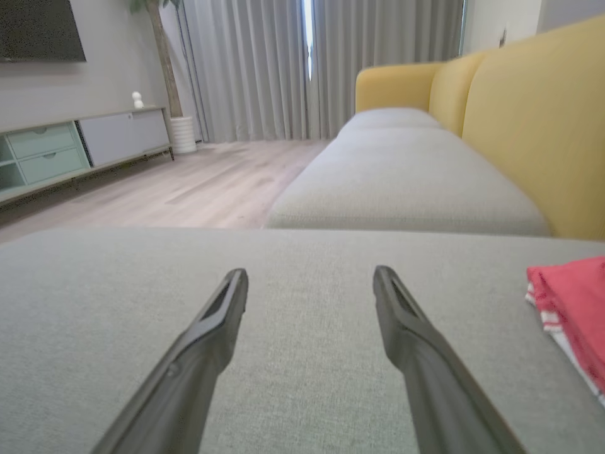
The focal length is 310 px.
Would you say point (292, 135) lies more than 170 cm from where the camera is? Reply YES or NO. YES
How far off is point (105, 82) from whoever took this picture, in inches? 104.6
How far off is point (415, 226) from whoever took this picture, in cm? 56.2
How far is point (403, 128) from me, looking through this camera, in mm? 1350
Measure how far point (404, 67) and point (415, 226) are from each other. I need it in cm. 238.4
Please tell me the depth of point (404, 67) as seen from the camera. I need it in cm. 250.5
